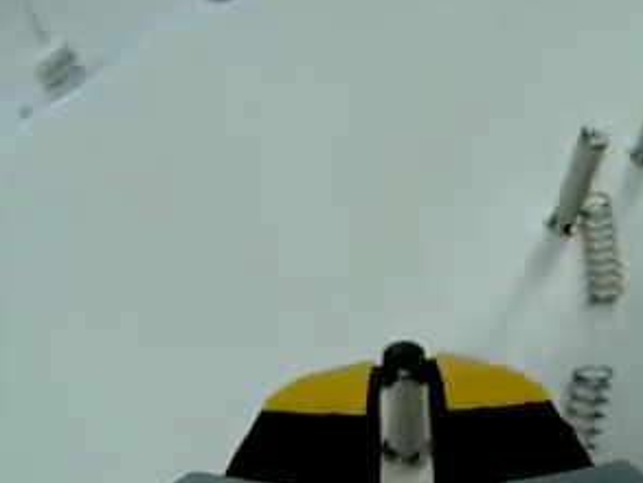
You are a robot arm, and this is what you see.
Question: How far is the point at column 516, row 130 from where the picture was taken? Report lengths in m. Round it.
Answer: From the viewpoint of this photo, the point at column 516, row 130 is 0.23 m away.

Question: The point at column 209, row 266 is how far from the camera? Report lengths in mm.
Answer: The z-distance from the camera to the point at column 209, row 266 is 214 mm.

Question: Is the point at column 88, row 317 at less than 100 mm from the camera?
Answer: No

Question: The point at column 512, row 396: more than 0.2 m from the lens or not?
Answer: No

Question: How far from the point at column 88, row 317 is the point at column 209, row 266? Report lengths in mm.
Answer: The point at column 209, row 266 and the point at column 88, row 317 sit about 67 mm from each other.

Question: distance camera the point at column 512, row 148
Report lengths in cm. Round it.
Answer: From where the picture was taken, the point at column 512, row 148 is about 23 cm away.

